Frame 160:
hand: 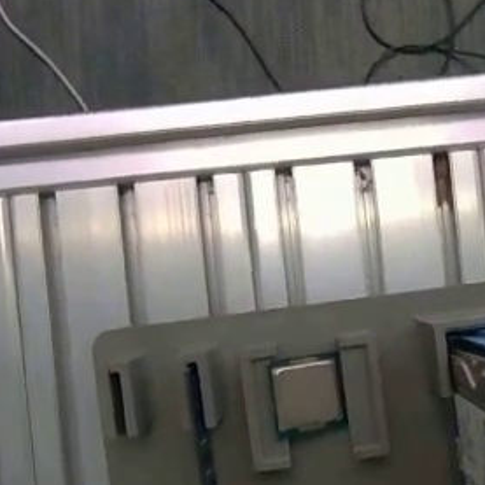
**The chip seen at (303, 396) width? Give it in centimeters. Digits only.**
3.2

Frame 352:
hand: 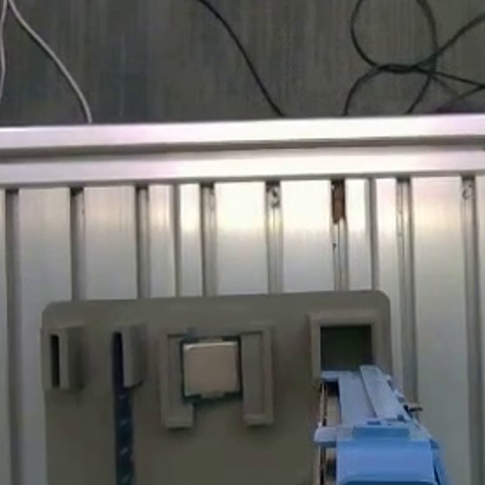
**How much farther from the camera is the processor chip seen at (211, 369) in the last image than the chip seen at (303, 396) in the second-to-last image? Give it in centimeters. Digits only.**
7.5

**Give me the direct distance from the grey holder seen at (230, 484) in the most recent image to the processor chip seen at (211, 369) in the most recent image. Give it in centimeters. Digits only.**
7.1

